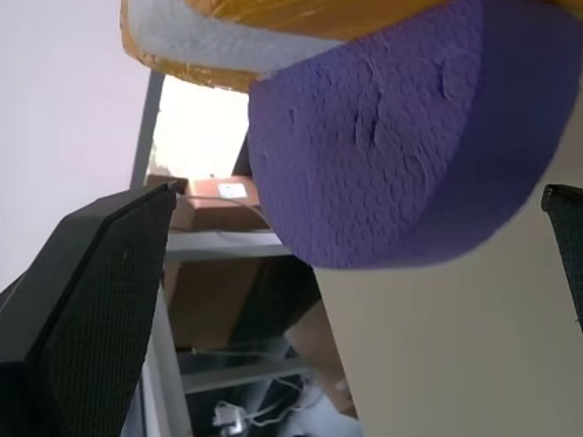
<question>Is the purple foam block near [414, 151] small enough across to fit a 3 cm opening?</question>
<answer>no</answer>
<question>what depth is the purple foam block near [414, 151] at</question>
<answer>9.5 cm</answer>
